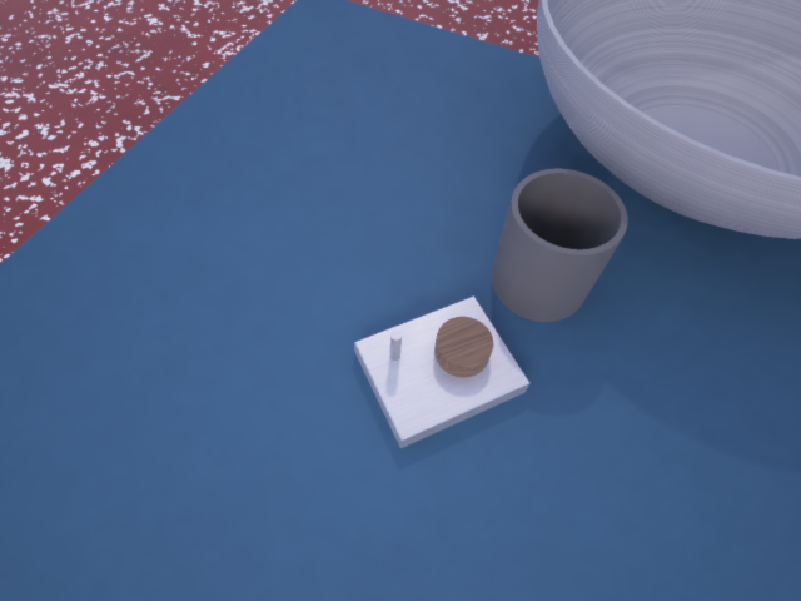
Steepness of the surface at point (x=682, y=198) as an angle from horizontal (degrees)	61 degrees
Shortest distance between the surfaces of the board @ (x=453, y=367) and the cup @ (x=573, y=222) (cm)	1.6 centimetres
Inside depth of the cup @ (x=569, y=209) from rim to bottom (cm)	5.5 centimetres
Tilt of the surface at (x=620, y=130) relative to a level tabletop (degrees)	81 degrees
